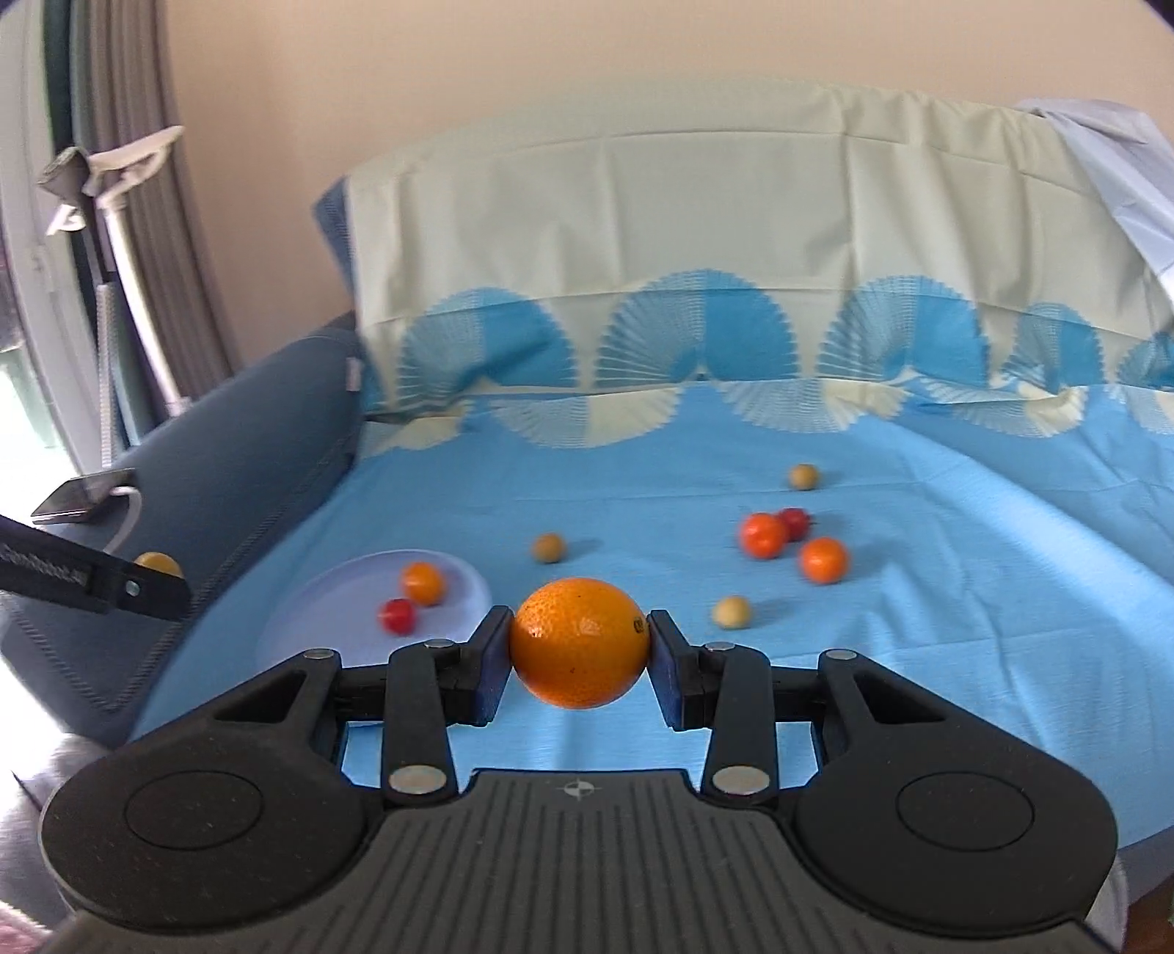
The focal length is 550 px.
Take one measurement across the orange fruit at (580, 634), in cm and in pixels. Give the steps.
True size ≈ 3.1 cm
Opposite edges: (580, 578), (580, 708)
Size in the image = 708 − 578 = 130 px
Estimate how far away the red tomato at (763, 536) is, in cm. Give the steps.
True size ≈ 3.8 cm
Opposite edges: (739, 536), (786, 536)
Size in the image = 786 − 739 = 47 px
Distance from the camera = focal length × true size / size in the image = 550 × 3.8 / 47 = 44.5 cm
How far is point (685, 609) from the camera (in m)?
0.402
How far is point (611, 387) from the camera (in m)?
0.712
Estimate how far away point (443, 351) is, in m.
0.716
